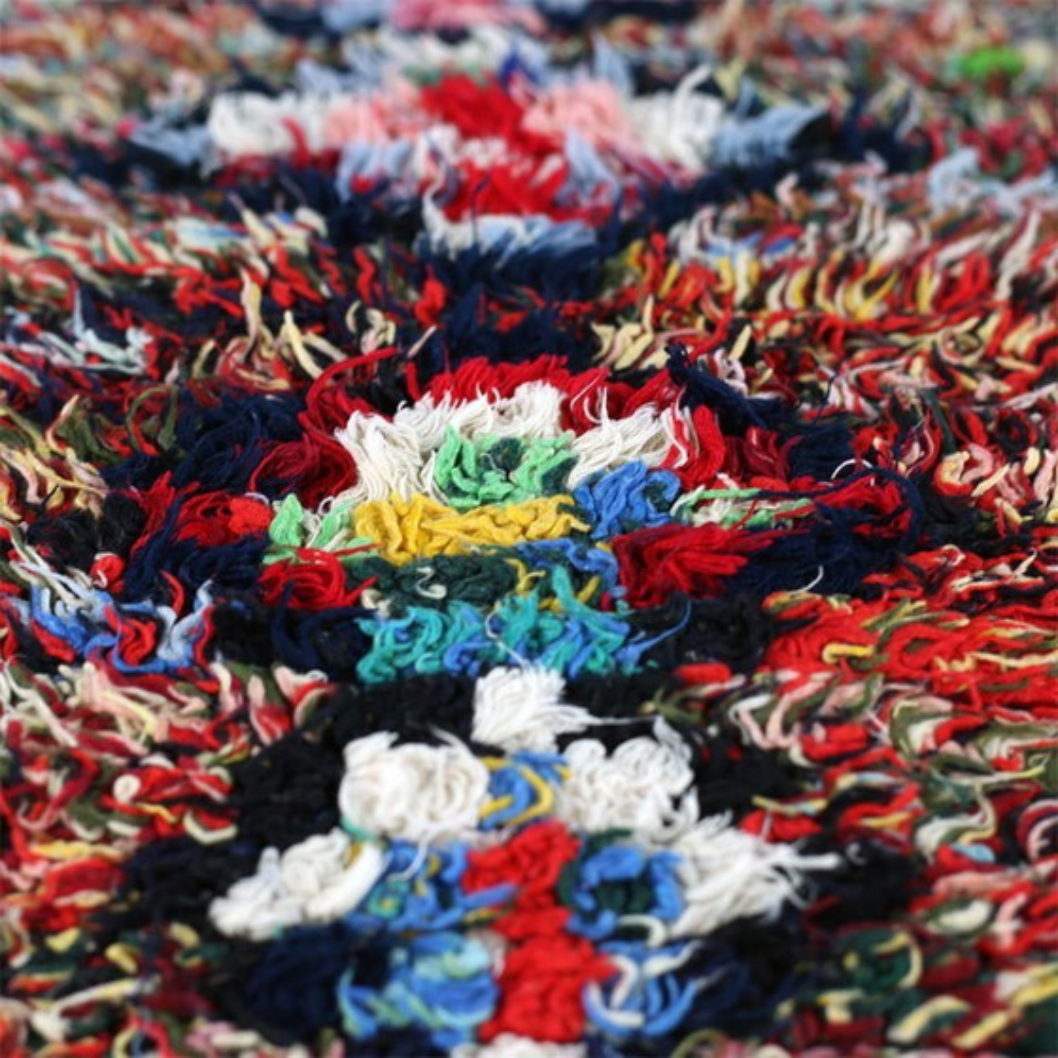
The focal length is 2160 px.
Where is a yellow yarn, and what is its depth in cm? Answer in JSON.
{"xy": [456, 528], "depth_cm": 69.9}
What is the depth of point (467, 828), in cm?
61.6
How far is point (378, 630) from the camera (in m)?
0.664
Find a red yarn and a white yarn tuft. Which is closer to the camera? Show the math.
Red yarn: pixel (682, 560), depth ≈ 68.1 cm
White yarn tuft: pixel (299, 887), depth ≈ 60.3 cm
Compare the depths: 60.3 < 68.1
Answer: white yarn tuft
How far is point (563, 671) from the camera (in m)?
0.655
